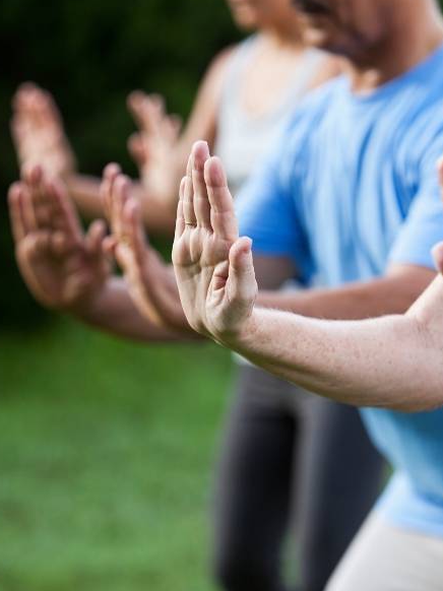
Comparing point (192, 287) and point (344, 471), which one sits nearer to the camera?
point (192, 287)

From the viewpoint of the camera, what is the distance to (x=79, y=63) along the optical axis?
48.6 feet

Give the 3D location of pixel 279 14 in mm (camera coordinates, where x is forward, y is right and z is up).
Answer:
(7108, 144, 691)

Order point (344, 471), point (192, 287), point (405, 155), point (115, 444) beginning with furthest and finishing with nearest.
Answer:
point (115, 444)
point (344, 471)
point (405, 155)
point (192, 287)

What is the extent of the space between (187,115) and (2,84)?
970 mm

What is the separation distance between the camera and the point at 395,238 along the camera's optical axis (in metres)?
4.43

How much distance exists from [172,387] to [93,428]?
1.34 metres

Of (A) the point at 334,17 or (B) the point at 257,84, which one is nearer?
(A) the point at 334,17

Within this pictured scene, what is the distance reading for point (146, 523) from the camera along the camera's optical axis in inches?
403

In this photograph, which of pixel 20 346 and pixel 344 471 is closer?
pixel 344 471

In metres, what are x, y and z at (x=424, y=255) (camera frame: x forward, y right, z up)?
(3.94, 0.28, 0.05)

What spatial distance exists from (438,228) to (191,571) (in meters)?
5.43

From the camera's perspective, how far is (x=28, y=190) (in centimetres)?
494

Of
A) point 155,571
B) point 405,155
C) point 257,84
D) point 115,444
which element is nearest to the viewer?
point 405,155

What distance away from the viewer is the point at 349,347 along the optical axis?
3267mm

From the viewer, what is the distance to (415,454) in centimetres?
446

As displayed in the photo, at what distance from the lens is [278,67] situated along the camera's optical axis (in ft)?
23.3

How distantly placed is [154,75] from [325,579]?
9.08 metres

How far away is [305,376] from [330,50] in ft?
4.80

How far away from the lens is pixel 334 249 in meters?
4.70

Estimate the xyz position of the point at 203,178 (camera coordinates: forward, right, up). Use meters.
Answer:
(3.04, -0.02, 0.12)

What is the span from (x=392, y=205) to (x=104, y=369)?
392 inches

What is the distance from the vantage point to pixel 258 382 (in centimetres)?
643
